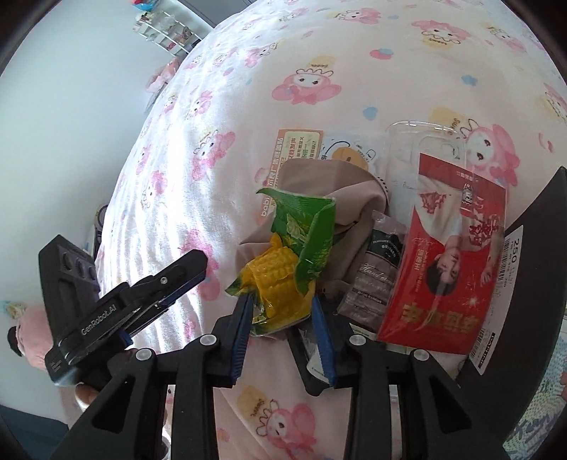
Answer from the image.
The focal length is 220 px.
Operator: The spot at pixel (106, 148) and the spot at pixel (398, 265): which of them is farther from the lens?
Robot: The spot at pixel (106, 148)
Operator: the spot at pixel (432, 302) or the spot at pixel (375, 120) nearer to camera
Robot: The spot at pixel (432, 302)
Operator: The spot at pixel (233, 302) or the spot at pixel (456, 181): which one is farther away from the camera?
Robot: The spot at pixel (233, 302)
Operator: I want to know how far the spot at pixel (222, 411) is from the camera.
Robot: About 19.0 centimetres
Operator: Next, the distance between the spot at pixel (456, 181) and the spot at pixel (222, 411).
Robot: About 32.0 centimetres
